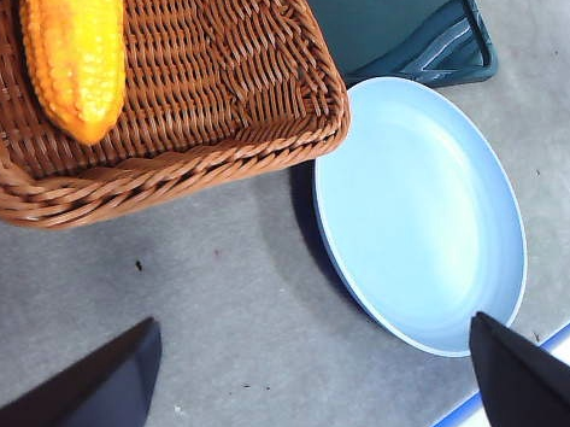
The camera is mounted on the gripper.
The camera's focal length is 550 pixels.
For alignment with the corn, how much vertical motion in the tool frame does the gripper need in meters? Reply in plain English.
0.062 meters up.

How far past the fingertips, in the pointing direction, is the basket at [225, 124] in meters? Reply in plain English.
About 0.211 meters along the axis.

How far does the TCP still need to travel forward to reach the level of the corn in meters? Reply in plain English.
The corn: 0.146 meters.

